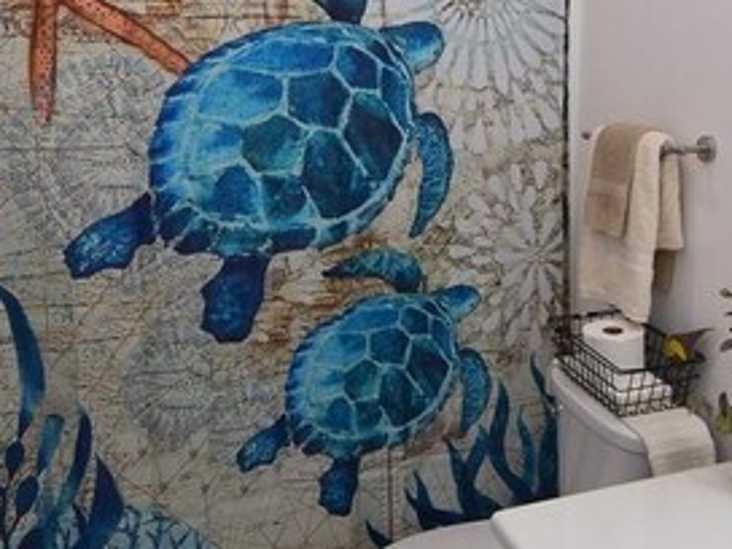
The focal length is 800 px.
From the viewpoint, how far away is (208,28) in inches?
71.4

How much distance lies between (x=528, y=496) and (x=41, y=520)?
1209 mm

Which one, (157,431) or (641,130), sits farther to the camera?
(157,431)

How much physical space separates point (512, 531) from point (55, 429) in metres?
1.16

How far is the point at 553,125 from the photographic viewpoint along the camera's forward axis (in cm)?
205

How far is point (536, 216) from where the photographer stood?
6.86 feet

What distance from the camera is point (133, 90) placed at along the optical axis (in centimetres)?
182

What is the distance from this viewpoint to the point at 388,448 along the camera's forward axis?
2149mm

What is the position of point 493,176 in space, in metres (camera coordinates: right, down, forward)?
(0.34, -0.26, 2.03)

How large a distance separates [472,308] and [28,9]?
123 cm

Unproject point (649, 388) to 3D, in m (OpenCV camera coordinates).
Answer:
(0.58, 0.23, 1.59)

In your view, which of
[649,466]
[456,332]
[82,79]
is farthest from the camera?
[456,332]

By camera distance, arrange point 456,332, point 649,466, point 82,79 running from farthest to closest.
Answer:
1. point 456,332
2. point 82,79
3. point 649,466

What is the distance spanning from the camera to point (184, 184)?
188 centimetres

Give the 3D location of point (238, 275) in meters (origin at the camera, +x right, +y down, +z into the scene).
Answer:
(-0.29, 0.00, 1.96)

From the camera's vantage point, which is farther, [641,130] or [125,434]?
[125,434]

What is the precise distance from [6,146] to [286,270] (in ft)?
2.11

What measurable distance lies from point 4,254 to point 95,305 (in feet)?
0.70

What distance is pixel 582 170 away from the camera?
6.85 ft

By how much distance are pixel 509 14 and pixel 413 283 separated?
0.73 meters

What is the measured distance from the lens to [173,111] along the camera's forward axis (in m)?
1.84

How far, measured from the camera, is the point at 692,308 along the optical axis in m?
1.62
